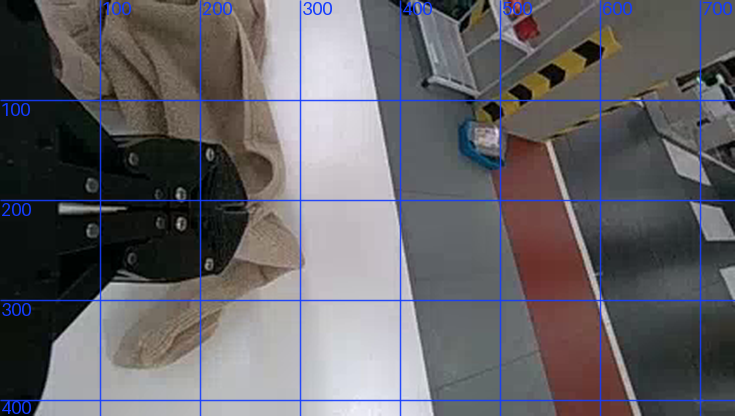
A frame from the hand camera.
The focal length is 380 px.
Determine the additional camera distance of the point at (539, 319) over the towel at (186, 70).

roughly 1.70 meters

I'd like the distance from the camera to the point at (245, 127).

roughly 0.32 meters

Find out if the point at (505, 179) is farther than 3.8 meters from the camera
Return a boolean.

false

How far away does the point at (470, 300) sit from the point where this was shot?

roughly 1.73 meters

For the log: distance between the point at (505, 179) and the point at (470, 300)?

roughly 0.89 meters

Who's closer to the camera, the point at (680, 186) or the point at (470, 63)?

the point at (470, 63)

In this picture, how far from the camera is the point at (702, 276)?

roughly 4.25 meters

